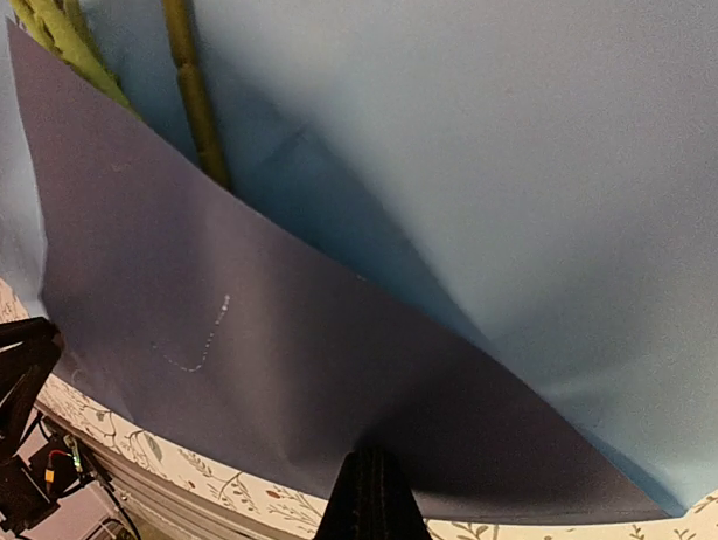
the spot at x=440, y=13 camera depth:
58 mm
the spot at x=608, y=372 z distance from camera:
71 mm
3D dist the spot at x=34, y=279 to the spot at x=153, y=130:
195 mm
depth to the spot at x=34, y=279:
204 mm
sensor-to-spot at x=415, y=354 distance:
90 mm
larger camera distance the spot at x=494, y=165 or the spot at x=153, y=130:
The spot at x=153, y=130
